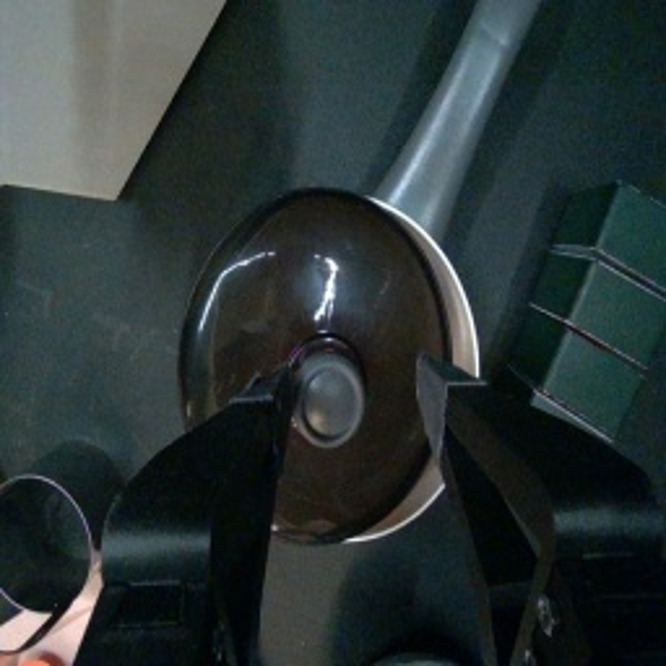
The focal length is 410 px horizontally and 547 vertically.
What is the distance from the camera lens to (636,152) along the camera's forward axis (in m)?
0.211

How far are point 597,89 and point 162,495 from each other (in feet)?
0.806

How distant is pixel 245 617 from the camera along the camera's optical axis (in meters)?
0.100

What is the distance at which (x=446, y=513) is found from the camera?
0.243 meters

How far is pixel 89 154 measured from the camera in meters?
0.195

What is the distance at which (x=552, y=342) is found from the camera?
191 millimetres

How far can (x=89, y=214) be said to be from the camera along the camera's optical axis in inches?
9.62

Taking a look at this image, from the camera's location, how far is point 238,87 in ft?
0.743

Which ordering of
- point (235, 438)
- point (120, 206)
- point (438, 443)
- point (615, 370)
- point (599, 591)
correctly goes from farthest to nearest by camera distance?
point (120, 206), point (615, 370), point (438, 443), point (235, 438), point (599, 591)

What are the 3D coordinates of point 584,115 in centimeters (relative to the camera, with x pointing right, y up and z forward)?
(13.2, 8.6, 21.2)

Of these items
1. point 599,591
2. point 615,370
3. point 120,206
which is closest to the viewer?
point 599,591

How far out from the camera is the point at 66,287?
251 mm

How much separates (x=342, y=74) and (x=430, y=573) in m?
0.223

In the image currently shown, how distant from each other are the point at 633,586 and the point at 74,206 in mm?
286

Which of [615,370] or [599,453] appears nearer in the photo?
[599,453]

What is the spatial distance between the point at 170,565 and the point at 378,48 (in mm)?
212

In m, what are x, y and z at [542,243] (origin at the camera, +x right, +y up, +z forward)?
(0.114, 0.037, 0.221)

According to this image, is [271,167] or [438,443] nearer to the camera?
[438,443]

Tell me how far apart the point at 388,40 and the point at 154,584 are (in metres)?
0.217

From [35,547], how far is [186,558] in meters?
0.260

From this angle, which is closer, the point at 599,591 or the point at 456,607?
the point at 599,591

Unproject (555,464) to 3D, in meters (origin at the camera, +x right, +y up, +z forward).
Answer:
(0.043, -0.019, 0.077)

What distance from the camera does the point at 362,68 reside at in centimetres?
21.8
